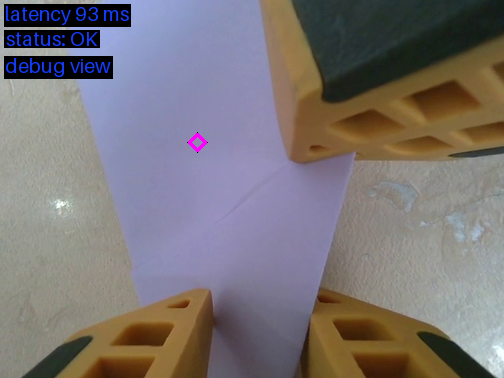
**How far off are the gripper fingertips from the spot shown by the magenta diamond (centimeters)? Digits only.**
5.7

